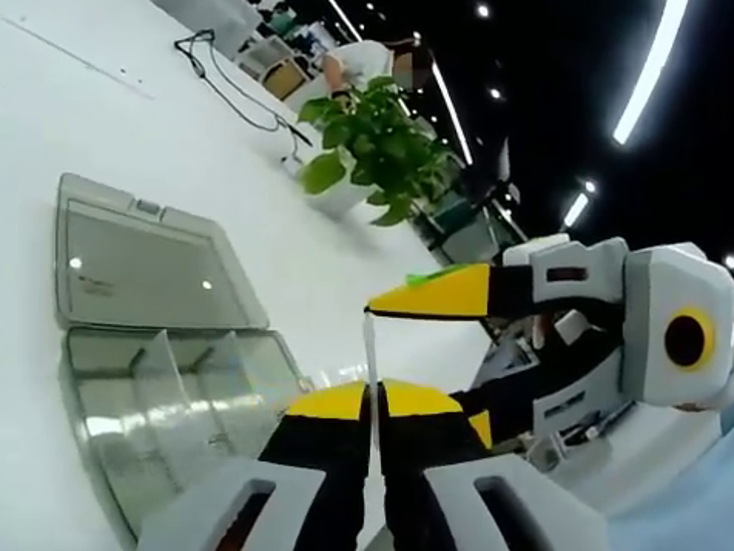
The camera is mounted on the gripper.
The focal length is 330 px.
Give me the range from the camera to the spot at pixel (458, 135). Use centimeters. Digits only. 501.5
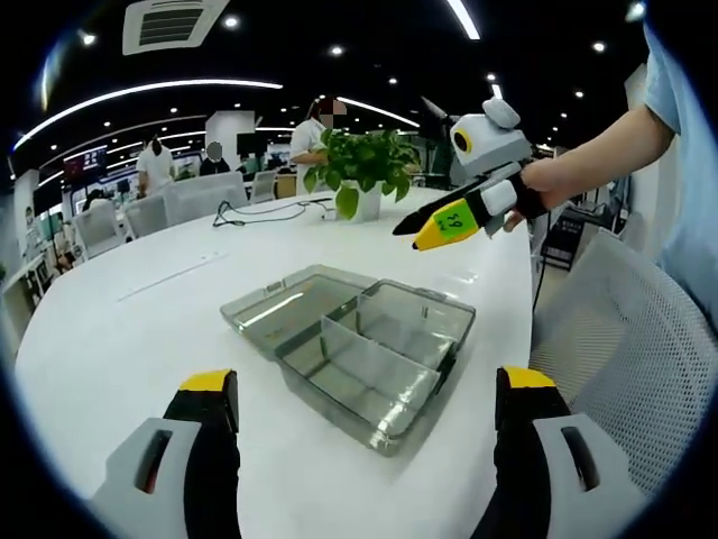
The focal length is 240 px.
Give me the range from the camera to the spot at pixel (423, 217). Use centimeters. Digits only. 21.2
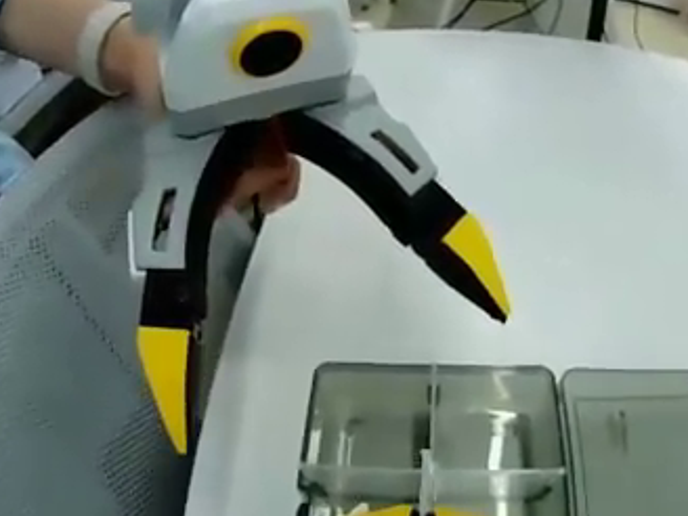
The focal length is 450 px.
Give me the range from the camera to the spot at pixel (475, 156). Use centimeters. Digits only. 38.8
